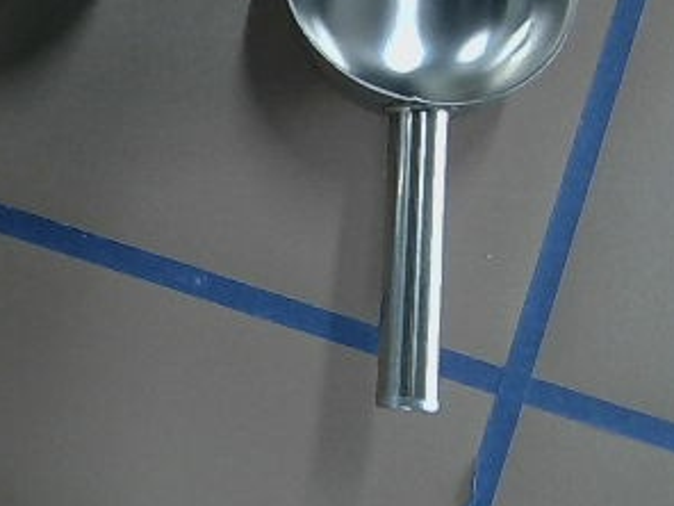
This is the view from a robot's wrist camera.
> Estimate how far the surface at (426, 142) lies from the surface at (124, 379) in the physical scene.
132 millimetres.
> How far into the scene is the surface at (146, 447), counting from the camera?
365 millimetres.
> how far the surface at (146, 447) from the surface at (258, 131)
118 millimetres.
